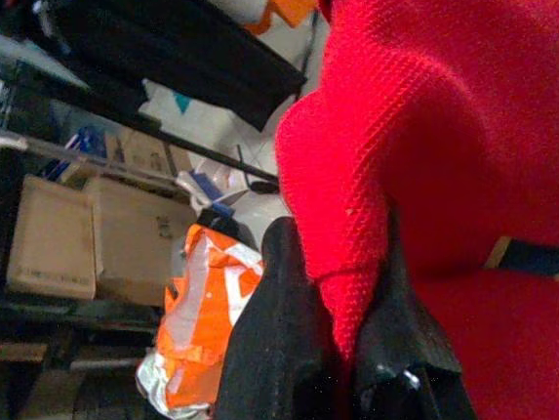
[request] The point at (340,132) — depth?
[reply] Approx. 6.8 centimeters
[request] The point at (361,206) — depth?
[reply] Approx. 6.4 centimeters
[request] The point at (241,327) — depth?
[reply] Approx. 6.6 centimeters
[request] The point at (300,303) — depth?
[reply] Approx. 6.3 centimeters
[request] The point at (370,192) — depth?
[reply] Approx. 6.4 centimeters
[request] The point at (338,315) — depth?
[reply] Approx. 6.3 centimeters
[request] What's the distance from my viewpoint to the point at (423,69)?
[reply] Approx. 7.0 centimeters
